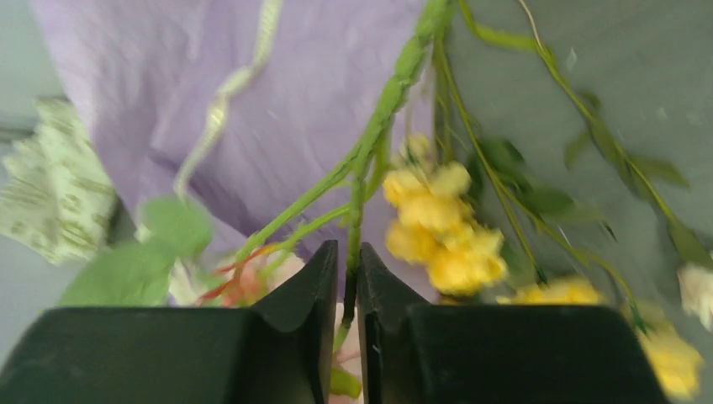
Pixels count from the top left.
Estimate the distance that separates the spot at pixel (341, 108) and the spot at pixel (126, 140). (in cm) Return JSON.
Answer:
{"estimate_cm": 37.4}
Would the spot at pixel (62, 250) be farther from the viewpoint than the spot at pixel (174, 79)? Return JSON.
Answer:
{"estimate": true}
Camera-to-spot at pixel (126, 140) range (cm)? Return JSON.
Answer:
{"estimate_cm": 55.3}
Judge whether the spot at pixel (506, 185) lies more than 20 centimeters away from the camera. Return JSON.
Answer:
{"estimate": true}
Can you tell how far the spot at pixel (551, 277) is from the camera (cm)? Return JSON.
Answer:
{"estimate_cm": 28.0}
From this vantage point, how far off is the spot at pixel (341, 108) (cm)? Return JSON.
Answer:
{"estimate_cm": 38.6}
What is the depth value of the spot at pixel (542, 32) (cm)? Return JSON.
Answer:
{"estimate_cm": 28.6}
